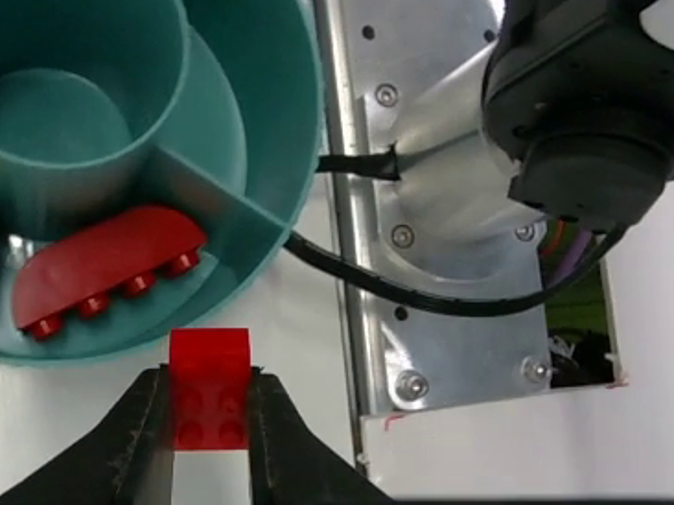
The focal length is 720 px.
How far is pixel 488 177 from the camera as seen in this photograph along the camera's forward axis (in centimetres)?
25.7

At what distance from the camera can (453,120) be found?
0.265 meters

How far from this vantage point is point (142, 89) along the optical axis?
21.9 centimetres

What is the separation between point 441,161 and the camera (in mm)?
274

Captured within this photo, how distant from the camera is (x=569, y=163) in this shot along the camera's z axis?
0.189 m

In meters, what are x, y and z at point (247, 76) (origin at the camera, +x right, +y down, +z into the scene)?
(-0.030, -0.058, 0.241)

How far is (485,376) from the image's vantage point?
0.312 meters

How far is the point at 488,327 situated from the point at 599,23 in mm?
174

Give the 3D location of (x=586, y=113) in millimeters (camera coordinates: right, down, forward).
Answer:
(60, -33, 186)

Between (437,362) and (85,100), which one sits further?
(437,362)

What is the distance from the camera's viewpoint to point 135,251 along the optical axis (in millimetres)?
213

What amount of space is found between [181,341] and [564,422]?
0.789 feet

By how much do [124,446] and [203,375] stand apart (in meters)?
0.044

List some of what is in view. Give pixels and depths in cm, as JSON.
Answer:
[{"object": "curved red brick", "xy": [111, 268], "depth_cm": 20.9}, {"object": "small red brick", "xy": [205, 411], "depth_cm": 14.2}]

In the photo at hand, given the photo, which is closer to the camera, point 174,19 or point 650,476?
point 174,19

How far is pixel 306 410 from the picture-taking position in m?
0.291

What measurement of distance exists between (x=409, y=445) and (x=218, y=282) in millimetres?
131

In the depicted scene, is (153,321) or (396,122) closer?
(153,321)
